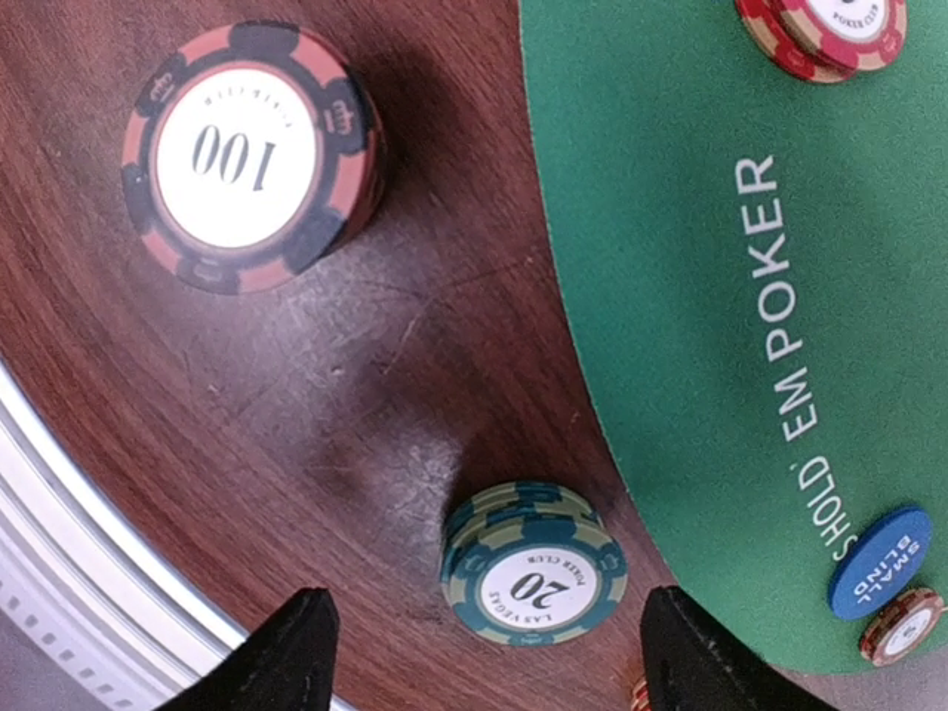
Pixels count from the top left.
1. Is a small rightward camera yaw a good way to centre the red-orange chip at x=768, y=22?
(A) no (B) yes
B
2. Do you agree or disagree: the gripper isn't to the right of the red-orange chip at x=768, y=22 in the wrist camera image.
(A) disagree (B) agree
B
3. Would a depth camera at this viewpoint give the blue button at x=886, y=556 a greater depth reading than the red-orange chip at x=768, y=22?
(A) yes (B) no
A
